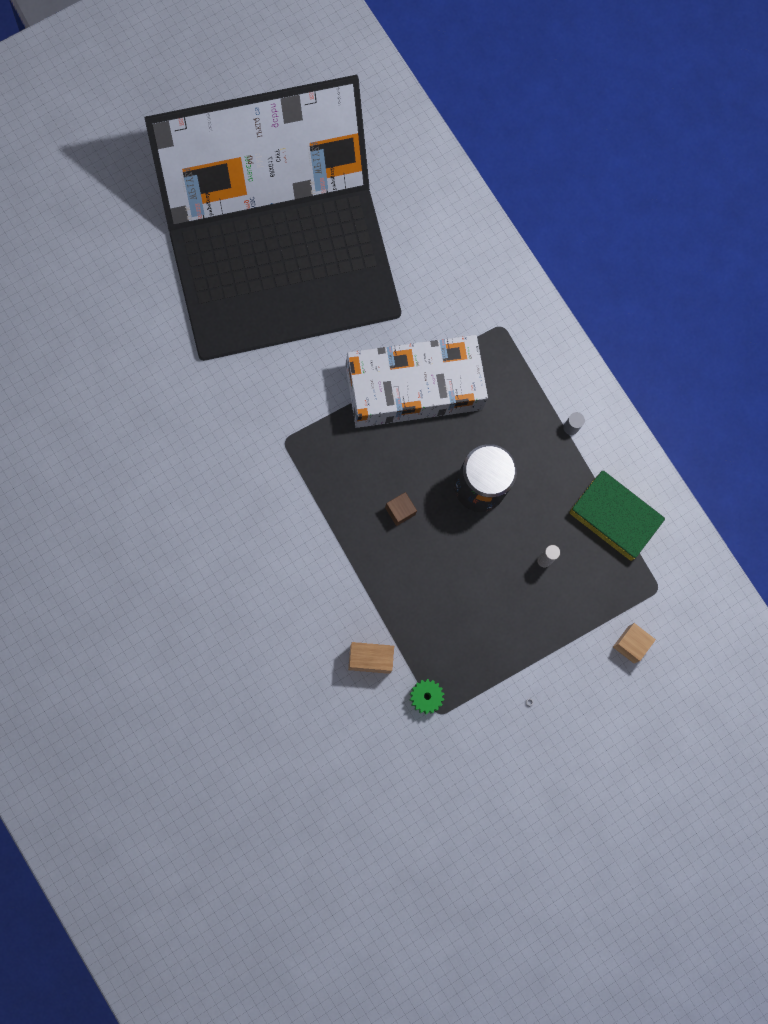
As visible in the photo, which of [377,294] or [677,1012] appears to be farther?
[377,294]

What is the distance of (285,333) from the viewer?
2.195 m

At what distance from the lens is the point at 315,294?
7.248 feet

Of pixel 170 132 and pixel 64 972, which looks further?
pixel 64 972

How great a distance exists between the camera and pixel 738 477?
3057mm

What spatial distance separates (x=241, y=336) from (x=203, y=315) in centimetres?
6.3

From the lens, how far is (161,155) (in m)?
2.125

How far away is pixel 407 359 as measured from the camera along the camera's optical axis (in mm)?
2144

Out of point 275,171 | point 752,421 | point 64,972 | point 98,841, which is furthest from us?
point 752,421

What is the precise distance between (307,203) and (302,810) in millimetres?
871

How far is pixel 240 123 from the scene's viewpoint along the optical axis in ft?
6.957

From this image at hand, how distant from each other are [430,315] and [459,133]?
1061mm

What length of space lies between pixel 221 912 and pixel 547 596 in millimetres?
621

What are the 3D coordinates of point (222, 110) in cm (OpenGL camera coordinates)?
(-22.2, 55.1, -210.0)

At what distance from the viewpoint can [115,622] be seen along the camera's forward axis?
2108 mm

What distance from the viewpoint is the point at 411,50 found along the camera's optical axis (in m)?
3.190

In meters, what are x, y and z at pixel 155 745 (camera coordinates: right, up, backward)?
(-0.311, -0.317, -2.079)

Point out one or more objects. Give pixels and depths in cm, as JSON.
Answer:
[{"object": "block", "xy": [634, 643], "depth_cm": 211.5}, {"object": "sponge", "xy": [617, 515], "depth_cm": 215.6}]
